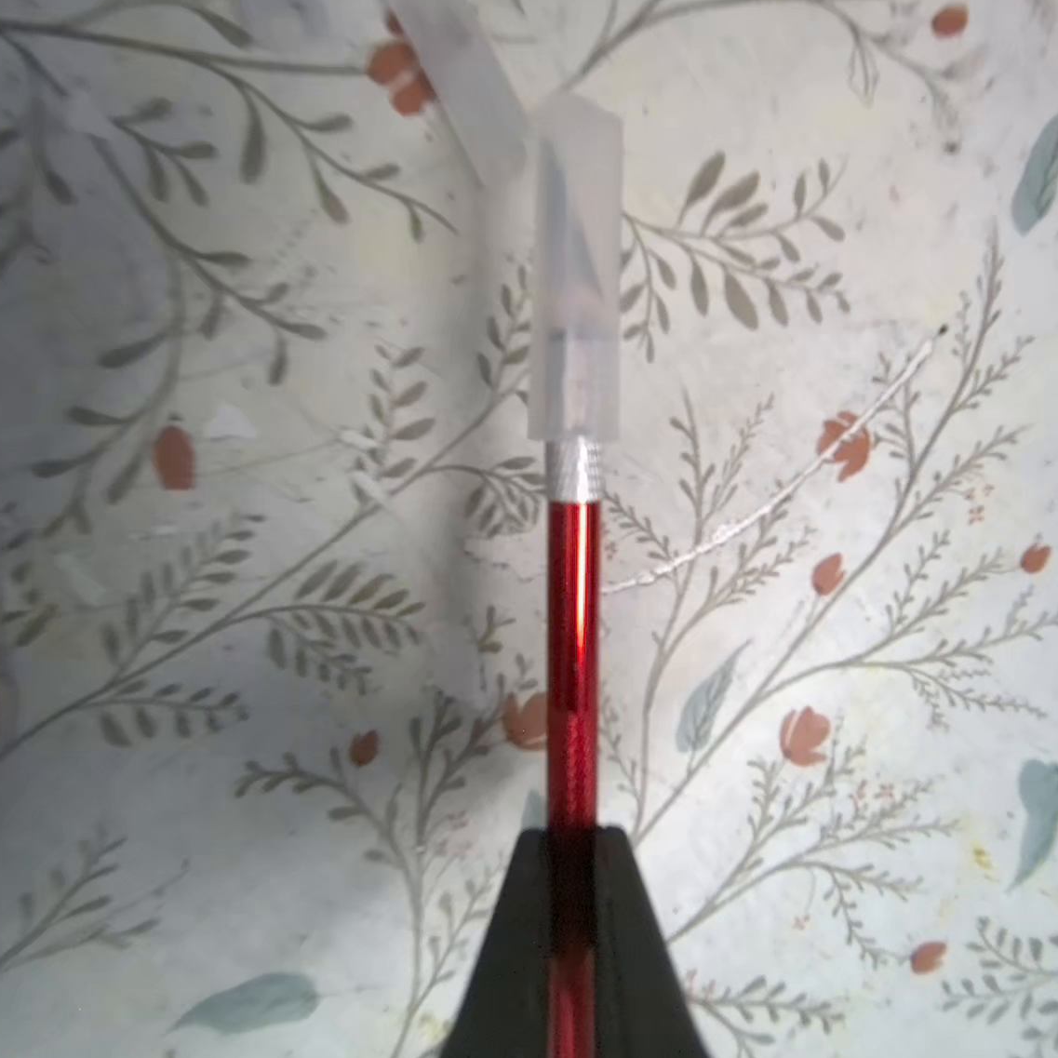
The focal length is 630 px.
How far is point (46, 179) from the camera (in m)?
0.11
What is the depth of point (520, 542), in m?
0.12
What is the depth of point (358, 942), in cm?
12.2
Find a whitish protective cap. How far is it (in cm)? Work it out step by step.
Location: (447, 26)
Edges: (423, 69), (484, 38)
Size in the image = √((484 - 423)² + (69 - 38)²) = 68 px
Physical size ≈ 1.2 cm
Depth = focal length × physical size / size in the image = 630 × 1.2 / 68 = 11.1 cm
